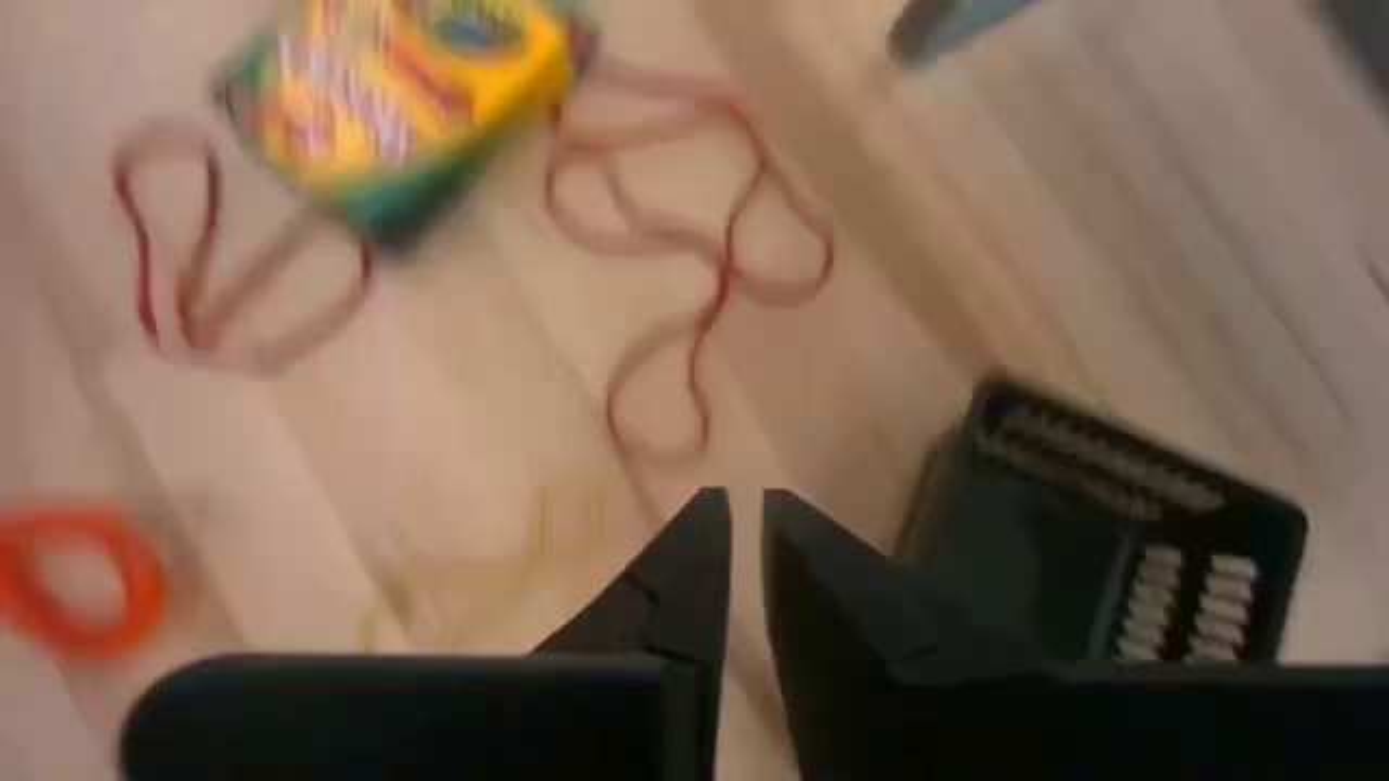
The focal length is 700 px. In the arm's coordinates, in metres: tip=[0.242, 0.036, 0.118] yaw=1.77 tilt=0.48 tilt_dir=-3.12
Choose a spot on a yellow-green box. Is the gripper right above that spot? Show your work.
Yellow-green box: at (389, 87)
Spot straight below the gripper: (684, 496)
Error right in the picture ≈ -0.097 m
Error up in the picture ≈ 0.130 m
Picture right, in the arm's axes = (cos(yaw), sin(yaw)) = (cos(1.77), sin(1.77)) = (-0.198, 0.980)
Picture up, in the arm's axes = (-sin(yaw), cos(yaw)) = (-0.980, -0.198)
Move = error right * picture right + error up * picture up = -0.097 * (-0.198, 0.980) + 0.130 * (-0.980, -0.198) = (-0.108, -0.121) m
Target = tip + move = (0.242, 0.036) + (-0.108, -0.121) = (0.134, -0.085) m
Length of the move = sqrt((-0.108)^2 + (-0.121)^2) = 0.162 m
Lined up (within 0.02 m)? 0.162 >= 0.02, so no
